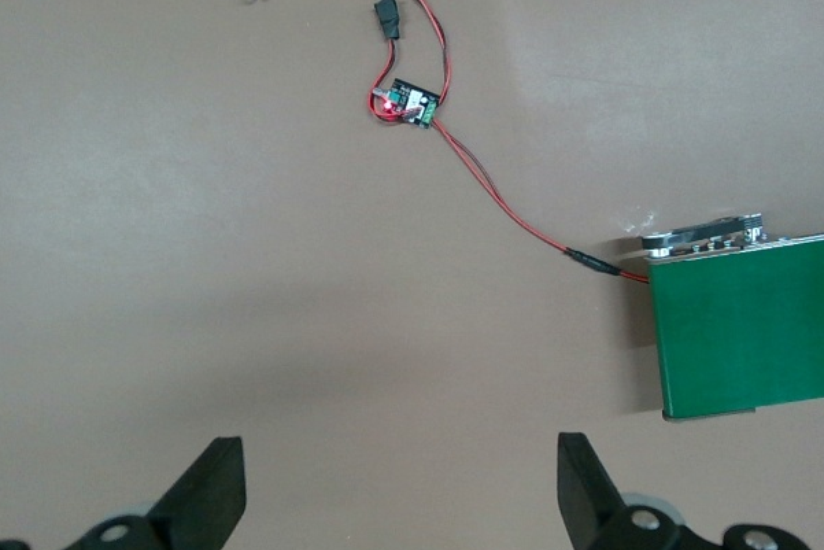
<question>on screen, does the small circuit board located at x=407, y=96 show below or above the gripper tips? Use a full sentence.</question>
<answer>The small circuit board located at x=407, y=96 appears above the gripper tips in the picture.</answer>
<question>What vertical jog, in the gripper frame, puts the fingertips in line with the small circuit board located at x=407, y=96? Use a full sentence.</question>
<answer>The up/down move of the end effector in its own frame that lines it up with the small circuit board located at x=407, y=96 is 177 millimetres up.</answer>
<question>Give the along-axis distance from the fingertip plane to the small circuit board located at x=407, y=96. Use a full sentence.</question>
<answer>The forward distance from the fingertips along the tool axis to the small circuit board located at x=407, y=96 is 378 millimetres.</answer>
